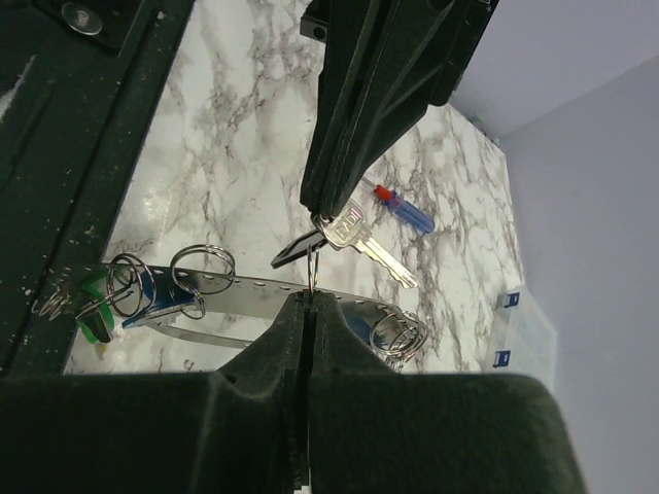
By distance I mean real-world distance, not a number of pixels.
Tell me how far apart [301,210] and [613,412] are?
578 millimetres

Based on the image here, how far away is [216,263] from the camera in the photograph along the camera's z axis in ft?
1.205

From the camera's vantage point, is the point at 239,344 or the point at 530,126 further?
the point at 530,126

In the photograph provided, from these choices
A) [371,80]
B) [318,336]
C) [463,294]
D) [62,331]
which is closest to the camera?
[318,336]

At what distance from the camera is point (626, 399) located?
0.609 m

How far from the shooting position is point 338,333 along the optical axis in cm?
10.0

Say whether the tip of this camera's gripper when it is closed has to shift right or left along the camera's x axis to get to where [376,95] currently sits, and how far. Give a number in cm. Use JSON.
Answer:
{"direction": "right", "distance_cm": 2.1}

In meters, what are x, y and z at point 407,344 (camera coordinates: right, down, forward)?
(0.032, 0.040, 0.173)

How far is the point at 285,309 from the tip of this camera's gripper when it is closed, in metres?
0.031

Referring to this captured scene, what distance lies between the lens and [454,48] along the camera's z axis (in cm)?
16.5

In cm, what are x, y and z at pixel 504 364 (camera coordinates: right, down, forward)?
(24.5, 16.4, 57.4)

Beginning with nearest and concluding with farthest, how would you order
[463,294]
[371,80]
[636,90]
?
[371,80] < [463,294] < [636,90]

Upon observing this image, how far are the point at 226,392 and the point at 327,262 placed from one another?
42.0 centimetres

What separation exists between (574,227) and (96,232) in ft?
2.571

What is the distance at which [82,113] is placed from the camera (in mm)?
330

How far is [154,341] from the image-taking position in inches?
12.37

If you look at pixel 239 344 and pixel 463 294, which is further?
pixel 463 294

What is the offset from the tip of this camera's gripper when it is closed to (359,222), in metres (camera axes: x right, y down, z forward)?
(0.017, -0.031, 0.016)

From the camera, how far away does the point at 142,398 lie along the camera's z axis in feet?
0.105

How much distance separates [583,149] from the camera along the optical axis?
795 mm

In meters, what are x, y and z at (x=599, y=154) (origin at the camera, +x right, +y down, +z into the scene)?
(0.512, -0.182, 0.765)

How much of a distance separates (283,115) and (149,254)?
24.1cm

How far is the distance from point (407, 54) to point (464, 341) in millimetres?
530

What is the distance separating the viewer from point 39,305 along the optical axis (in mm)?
276

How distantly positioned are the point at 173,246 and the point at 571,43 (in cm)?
79.2

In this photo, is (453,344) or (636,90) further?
(636,90)

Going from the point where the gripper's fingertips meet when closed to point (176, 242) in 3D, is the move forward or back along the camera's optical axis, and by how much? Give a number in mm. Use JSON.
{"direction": "forward", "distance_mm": 200}
